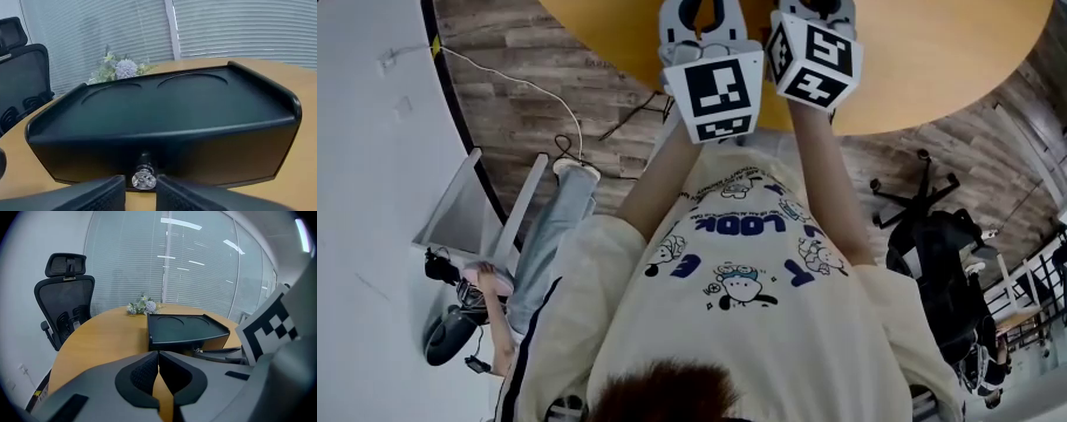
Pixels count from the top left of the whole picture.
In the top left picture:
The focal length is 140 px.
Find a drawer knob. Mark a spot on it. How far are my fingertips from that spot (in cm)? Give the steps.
Where the fingertips would meet: pixel (130, 175), depth ≈ 10.7 cm
Drawer knob: pixel (143, 179), depth ≈ 8.6 cm
Ahead = object depth - fingertip depth = 8.6 - 10.7 = -2.1 cm
Right of the fingertips ≈ 1.0 cm
Down from the fingertips ≈ -0.8 cm
Total distance = √(ahead² + right² + down²) = √((-2.1)² + 1.0² + (-0.8)²) = 2.5 cm
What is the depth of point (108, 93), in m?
0.177
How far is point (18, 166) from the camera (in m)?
0.177
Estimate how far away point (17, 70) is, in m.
0.549
